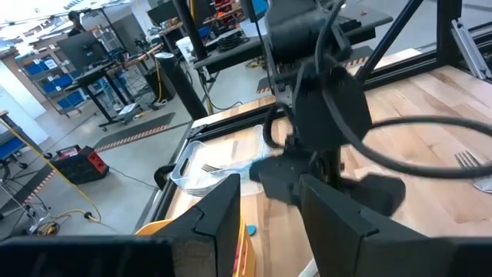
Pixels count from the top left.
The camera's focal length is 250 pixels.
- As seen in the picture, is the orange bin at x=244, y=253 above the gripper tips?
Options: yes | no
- no
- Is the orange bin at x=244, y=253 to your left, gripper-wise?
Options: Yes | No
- Yes
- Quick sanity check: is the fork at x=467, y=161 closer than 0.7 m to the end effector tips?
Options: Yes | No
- Yes
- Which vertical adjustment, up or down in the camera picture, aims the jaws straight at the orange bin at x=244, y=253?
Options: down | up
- down
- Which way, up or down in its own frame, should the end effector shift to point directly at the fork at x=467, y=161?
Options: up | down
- down
